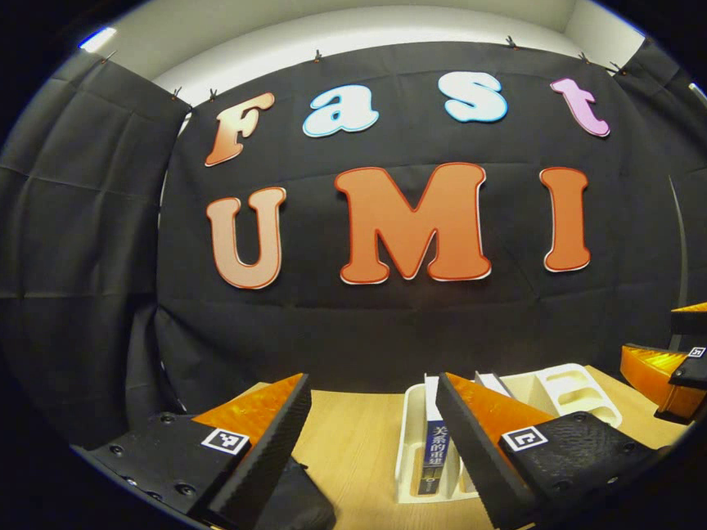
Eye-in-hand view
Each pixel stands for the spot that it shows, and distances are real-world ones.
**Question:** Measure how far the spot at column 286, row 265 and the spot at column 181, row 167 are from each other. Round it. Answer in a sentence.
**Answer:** The estimated distance from the spot at column 181, row 167 to the spot at column 286, row 265 is 78 centimeters.

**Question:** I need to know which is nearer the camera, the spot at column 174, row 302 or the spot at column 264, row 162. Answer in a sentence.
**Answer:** Of the spot at column 174, row 302 and the spot at column 264, row 162, nearest the camera position is the spot at column 264, row 162.

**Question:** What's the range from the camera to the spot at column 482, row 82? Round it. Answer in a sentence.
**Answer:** From where the picture was taken, the spot at column 482, row 82 is about 55 centimeters away.

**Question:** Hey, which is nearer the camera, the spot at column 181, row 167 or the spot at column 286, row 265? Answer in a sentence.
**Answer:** Measured from the camera, the closer of the spot at column 181, row 167 and the spot at column 286, row 265 is the spot at column 286, row 265.

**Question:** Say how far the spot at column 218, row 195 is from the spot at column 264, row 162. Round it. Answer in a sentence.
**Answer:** The distance separating the spot at column 218, row 195 and the spot at column 264, row 162 is roughly 23 centimeters.

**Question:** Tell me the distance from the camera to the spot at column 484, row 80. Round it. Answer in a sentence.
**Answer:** The range from the camera to the spot at column 484, row 80 is 55 centimeters.

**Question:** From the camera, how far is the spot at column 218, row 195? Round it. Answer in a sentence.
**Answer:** The image puts the spot at column 218, row 195 at a depth of 83 centimeters.

